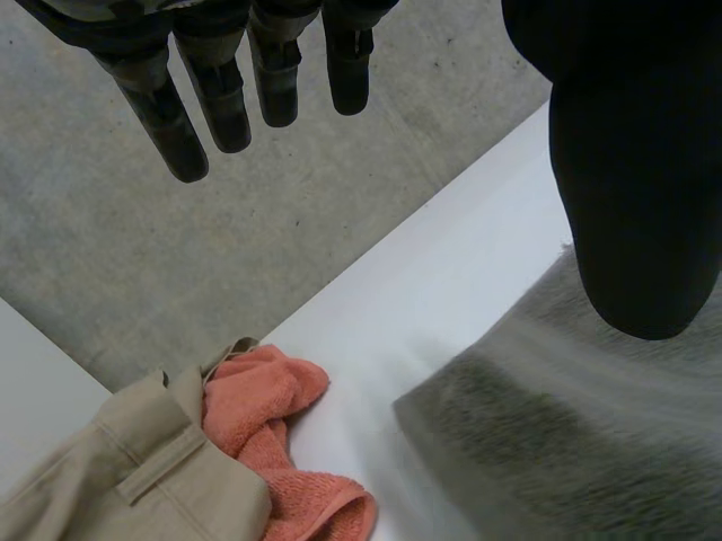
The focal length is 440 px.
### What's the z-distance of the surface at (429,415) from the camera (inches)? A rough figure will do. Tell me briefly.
The surface at (429,415) appears at a camera distance of 11 in.

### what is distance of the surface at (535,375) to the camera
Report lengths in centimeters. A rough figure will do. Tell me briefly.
The surface at (535,375) has a depth from the camera of 25 cm.

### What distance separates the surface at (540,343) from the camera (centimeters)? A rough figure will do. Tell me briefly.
The range from the camera to the surface at (540,343) is 26 cm.

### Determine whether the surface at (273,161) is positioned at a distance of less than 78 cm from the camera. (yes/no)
yes

